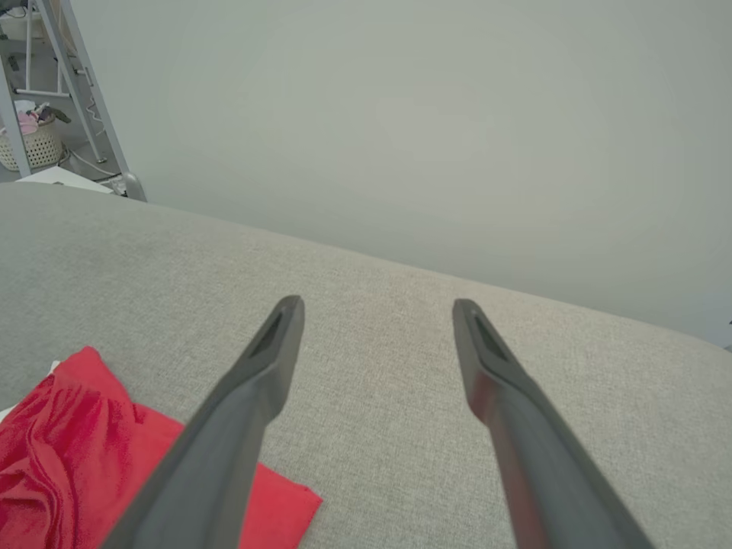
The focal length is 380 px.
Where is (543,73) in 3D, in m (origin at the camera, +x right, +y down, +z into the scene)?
(0.208, -0.237, 0.437)

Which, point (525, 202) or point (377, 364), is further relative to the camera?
point (525, 202)

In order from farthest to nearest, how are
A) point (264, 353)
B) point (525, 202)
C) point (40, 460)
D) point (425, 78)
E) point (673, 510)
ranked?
point (525, 202)
point (425, 78)
point (673, 510)
point (40, 460)
point (264, 353)

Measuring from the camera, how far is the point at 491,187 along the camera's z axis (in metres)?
0.545

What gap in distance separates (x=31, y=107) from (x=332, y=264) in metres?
1.620

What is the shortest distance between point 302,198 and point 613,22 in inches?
19.61

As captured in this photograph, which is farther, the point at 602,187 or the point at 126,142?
the point at 126,142

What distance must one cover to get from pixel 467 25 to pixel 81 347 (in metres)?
0.520

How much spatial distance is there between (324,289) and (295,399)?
0.442ft

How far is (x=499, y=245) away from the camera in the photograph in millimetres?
597

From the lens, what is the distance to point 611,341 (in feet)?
1.250

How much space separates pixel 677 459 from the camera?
0.283 metres

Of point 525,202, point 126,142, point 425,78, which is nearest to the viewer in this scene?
point 425,78

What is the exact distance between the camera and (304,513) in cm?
23.1

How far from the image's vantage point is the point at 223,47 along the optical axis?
0.558 m

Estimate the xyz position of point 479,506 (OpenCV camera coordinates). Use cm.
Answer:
(7.5, 15.3, 24.5)

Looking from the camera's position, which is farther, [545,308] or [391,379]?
[545,308]

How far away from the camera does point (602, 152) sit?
0.466 metres

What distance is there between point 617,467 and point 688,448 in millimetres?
75

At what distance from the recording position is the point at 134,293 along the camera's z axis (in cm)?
36.6

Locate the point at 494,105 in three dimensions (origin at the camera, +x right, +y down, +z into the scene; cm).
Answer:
(16.3, -21.5, 47.6)

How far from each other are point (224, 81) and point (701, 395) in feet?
2.388

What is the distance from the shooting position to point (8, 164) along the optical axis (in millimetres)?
1324
